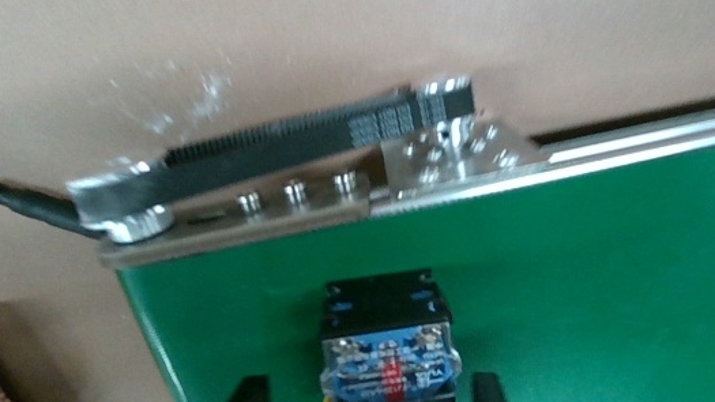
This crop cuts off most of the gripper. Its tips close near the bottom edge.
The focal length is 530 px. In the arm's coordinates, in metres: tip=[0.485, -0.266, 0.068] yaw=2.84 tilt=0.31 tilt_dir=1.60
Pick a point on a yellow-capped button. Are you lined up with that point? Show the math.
Yellow-capped button: pixel (388, 379)
Spot straight below the gripper: (371, 399)
Gap right in the image ≈ 0.004 m
Gap up in the image ≈ 0.031 m
Image right, in the arm's axes = (cos(yaw), sin(yaw)) = (cos(2.84), sin(2.84)) = (-0.955, 0.297)
Image up, in the arm's axes = (-sin(yaw), cos(yaw)) = (-0.297, -0.955)
Move = gap right × image right + gap up × image up = 0.004 × (-0.955, 0.297) + 0.031 × (-0.297, -0.955) = (-0.013, -0.028) m
Goal = tip + move = (0.485, -0.266) + (-0.013, -0.028) = (0.472, -0.294) m
Distance to move = √((-0.013)² + (-0.028)²) = 0.031 m
Lined up (within 0.02 m)? 0.031 ≥ 0.02, so no
